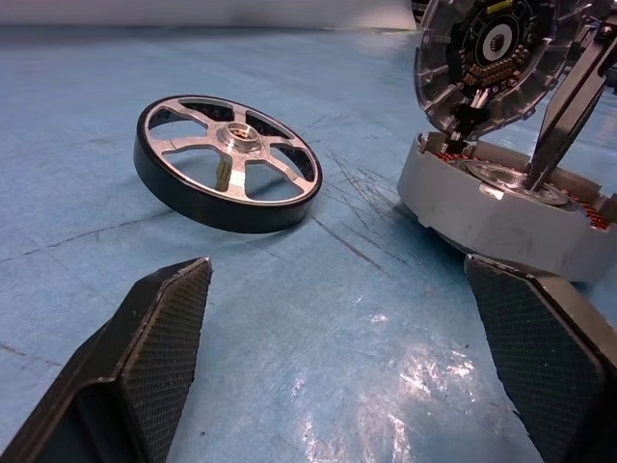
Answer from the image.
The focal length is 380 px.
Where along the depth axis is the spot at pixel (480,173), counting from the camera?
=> 143 millimetres
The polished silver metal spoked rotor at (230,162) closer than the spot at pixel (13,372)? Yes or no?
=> no
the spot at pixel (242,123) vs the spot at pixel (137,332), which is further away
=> the spot at pixel (242,123)
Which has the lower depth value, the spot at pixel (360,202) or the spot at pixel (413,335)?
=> the spot at pixel (413,335)
